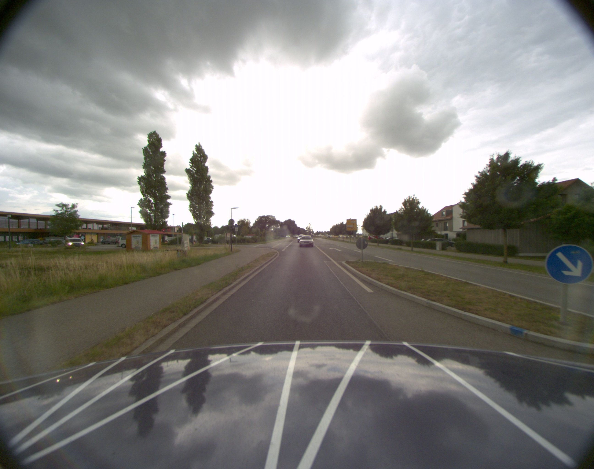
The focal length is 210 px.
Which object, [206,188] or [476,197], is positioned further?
[206,188]

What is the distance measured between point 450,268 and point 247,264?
10.5 m

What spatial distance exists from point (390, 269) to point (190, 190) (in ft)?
98.5

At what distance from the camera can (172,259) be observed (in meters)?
11.1

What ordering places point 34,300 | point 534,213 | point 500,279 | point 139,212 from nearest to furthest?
point 34,300 < point 500,279 < point 534,213 < point 139,212

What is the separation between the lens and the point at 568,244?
1906cm

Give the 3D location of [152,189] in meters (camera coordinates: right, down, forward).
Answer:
(-21.00, -6.78, 29.97)

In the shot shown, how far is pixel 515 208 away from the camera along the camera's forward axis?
12002 millimetres

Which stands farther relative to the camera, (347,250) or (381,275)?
(347,250)

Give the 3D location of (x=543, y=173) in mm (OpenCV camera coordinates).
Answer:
(14335, -3714, 12209)

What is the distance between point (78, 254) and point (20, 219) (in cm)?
5953

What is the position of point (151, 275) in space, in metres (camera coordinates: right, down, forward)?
(-6.16, 1.63, 8.76)

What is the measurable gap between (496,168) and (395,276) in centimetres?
1174

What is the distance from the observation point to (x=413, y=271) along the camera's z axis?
951cm

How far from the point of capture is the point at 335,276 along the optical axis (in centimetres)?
833

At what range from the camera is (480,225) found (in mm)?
13448

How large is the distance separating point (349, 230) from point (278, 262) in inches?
1955

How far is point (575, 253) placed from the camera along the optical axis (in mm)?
14531

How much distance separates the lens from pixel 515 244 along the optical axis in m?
19.6

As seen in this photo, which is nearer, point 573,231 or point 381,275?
point 381,275

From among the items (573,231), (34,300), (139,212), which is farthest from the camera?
(139,212)

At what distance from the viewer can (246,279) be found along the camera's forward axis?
7.64 metres

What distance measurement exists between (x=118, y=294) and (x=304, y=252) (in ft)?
48.3
